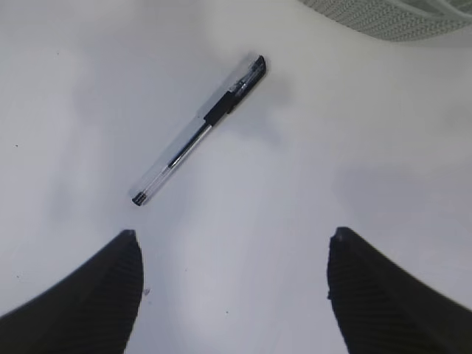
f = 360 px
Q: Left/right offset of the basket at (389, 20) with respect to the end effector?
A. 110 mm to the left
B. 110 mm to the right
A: B.
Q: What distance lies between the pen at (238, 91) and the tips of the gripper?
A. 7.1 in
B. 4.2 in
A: A.
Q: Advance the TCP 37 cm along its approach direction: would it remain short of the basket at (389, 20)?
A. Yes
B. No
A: B.
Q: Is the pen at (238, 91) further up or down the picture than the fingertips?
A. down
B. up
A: B.
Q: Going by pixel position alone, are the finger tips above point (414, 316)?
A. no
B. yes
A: B.
